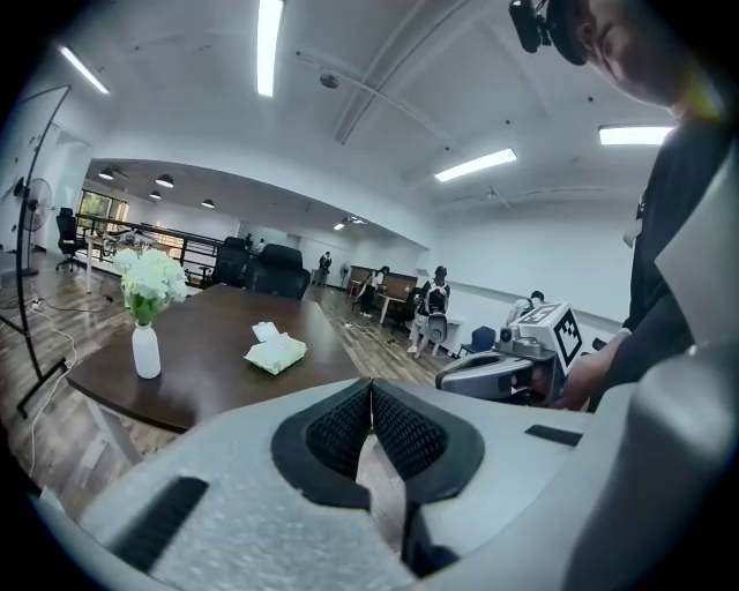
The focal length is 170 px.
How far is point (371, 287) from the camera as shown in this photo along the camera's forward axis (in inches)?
197.81

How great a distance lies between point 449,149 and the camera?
2219mm

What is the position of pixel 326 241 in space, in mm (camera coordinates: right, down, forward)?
(-1294, -1479, 5043)

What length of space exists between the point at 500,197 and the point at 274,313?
11.511 feet

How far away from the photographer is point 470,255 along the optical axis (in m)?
3.17

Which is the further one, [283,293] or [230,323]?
[283,293]

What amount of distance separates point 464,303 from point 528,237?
1.67m

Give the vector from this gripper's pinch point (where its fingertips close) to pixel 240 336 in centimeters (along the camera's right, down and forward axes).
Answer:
(-49.0, 11.8, 44.6)

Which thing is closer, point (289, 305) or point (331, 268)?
point (289, 305)

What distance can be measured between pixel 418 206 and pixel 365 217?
1.41 m

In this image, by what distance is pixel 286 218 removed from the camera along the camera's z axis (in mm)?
4528

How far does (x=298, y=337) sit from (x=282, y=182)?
9.561 ft

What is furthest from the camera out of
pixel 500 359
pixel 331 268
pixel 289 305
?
pixel 331 268

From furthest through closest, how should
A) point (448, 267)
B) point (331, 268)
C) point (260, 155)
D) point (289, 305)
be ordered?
point (331, 268) > point (448, 267) > point (260, 155) > point (289, 305)

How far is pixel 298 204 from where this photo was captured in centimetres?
458.0

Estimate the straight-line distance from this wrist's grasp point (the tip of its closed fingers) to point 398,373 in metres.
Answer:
2.29

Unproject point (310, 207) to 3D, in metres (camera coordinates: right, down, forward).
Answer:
(-1.741, -2.468, 4.691)

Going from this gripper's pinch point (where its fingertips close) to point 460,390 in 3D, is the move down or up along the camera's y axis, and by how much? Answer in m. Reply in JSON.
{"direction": "down", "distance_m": 0.055}

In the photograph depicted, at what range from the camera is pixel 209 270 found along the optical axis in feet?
6.87

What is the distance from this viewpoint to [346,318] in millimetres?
4042

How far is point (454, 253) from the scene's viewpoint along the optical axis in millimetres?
3525

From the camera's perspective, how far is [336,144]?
2697 millimetres

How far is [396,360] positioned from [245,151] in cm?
421.0

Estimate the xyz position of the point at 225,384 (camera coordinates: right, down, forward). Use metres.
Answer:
(-0.349, 0.230, 0.321)

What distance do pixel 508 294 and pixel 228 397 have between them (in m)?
3.44

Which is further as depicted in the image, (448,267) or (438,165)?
(448,267)

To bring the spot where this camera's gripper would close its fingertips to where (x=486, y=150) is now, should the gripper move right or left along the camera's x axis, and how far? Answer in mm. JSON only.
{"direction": "right", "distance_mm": 1690}
